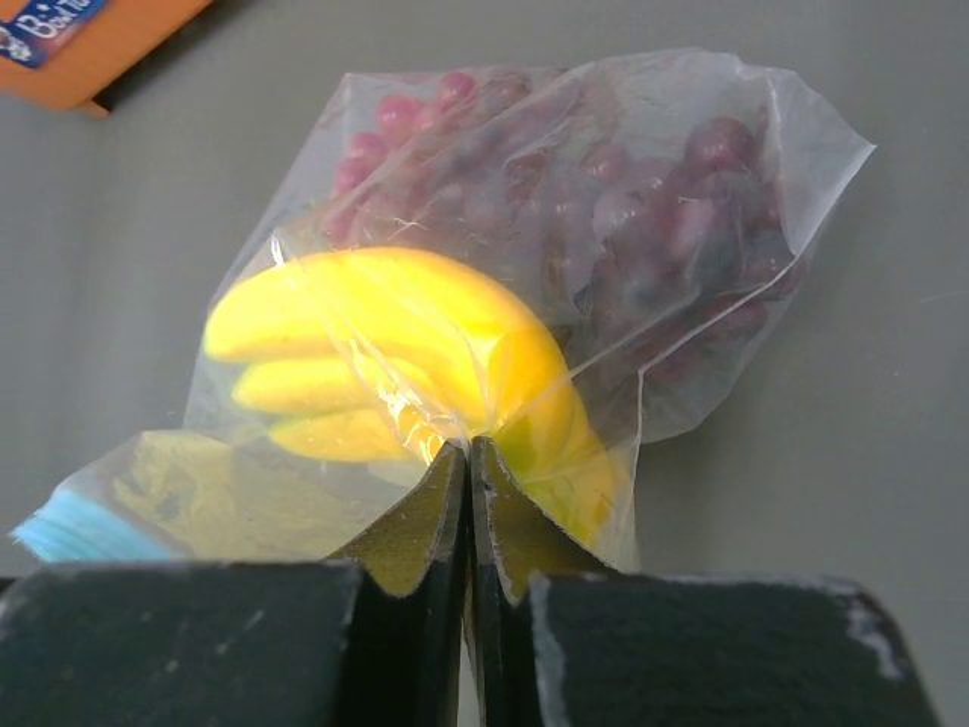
> Work out how far the red fruit at column 721, row 143 is from the camera's viewpoint.
(A) 0.36 m
(B) 0.23 m
(B)
